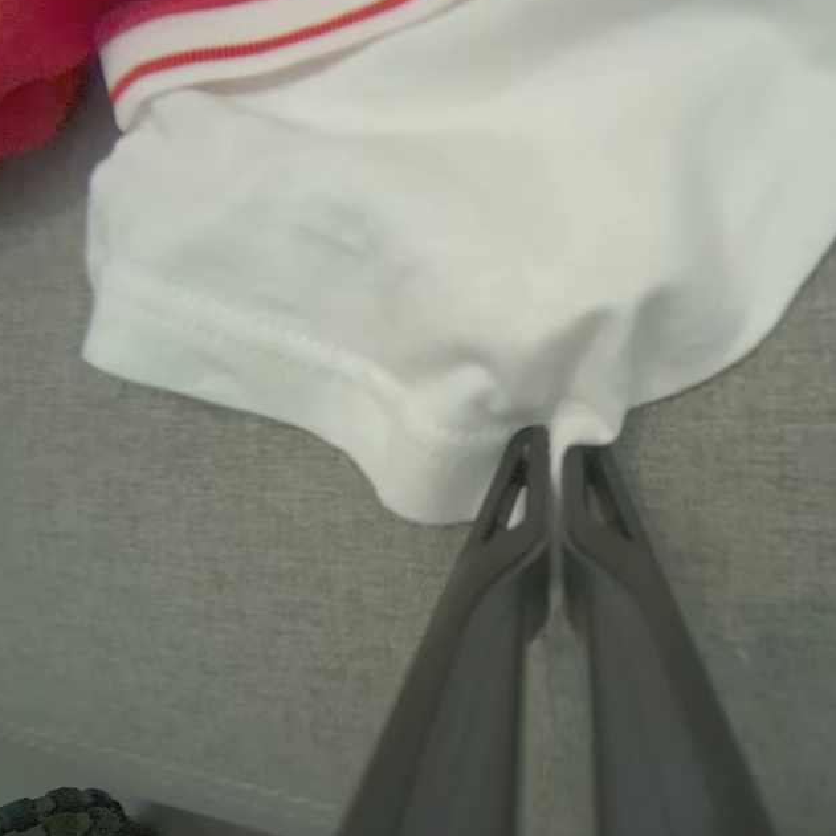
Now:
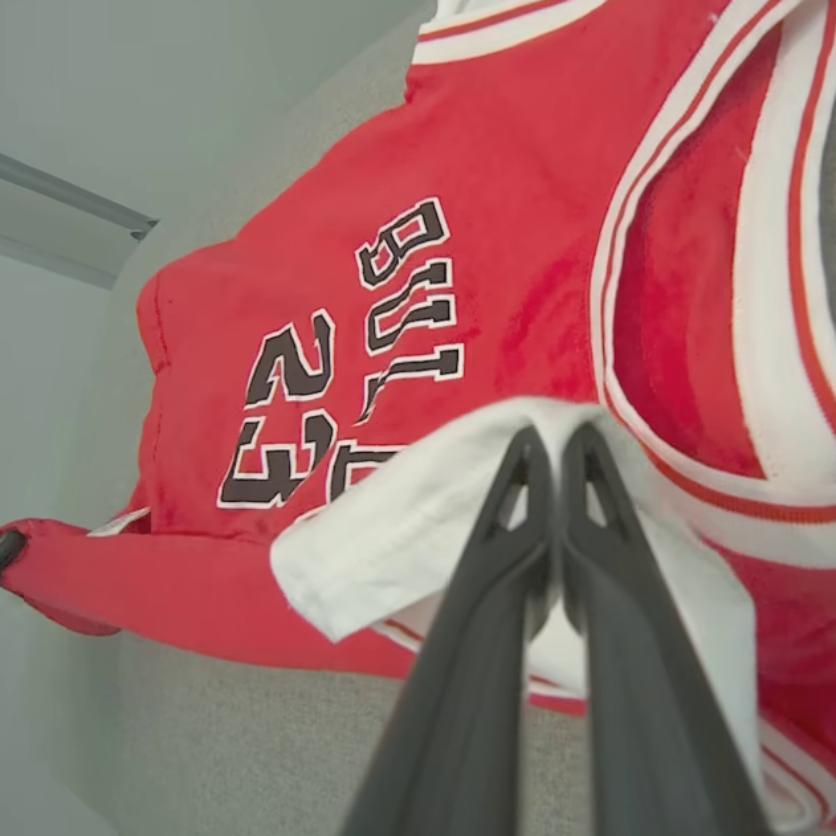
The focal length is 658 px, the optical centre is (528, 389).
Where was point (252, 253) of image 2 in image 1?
out of view
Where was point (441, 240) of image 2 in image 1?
out of view
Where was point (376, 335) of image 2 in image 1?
out of view
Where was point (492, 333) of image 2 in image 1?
out of view
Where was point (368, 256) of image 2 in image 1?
out of view
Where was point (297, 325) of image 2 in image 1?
out of view
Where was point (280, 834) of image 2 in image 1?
out of view
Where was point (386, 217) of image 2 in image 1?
out of view
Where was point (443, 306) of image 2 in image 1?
out of view
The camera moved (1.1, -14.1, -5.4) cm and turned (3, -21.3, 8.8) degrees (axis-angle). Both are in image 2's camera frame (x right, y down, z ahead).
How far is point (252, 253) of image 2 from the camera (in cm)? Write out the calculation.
Match in image 1: out of view, so can't triangulate
Depth ≈ 34.7 cm
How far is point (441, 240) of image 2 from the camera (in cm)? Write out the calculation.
Match in image 1: out of view, so can't triangulate
Depth ≈ 24.0 cm
